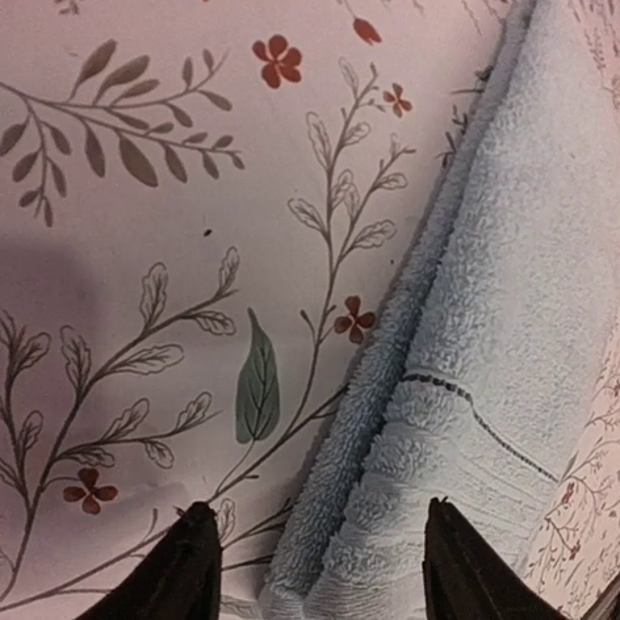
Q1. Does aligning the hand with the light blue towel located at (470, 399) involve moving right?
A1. Yes

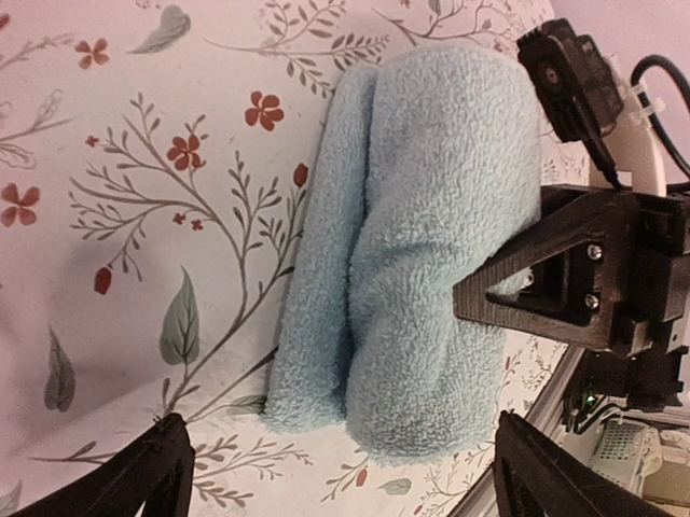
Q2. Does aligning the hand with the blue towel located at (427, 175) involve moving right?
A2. Yes

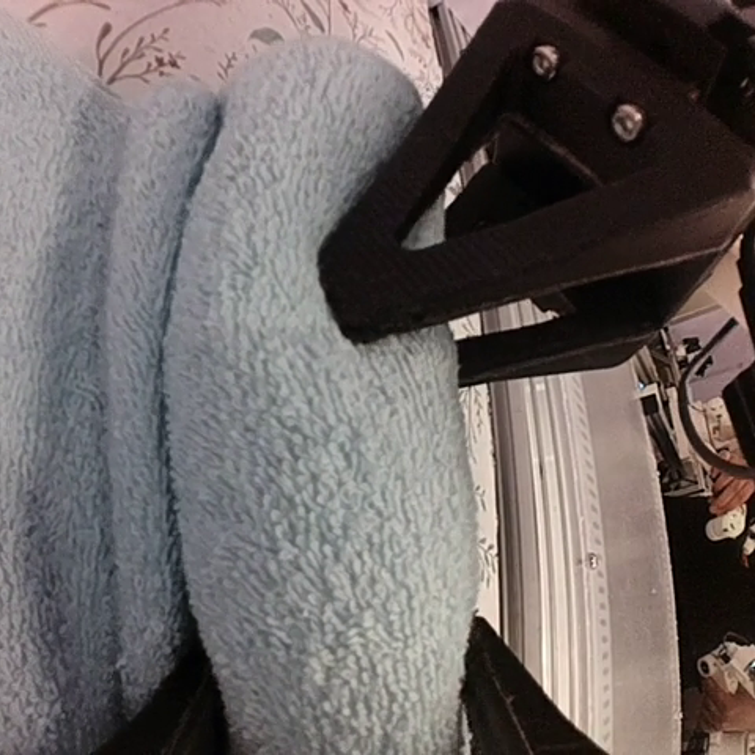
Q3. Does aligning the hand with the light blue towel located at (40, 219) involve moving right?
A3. No

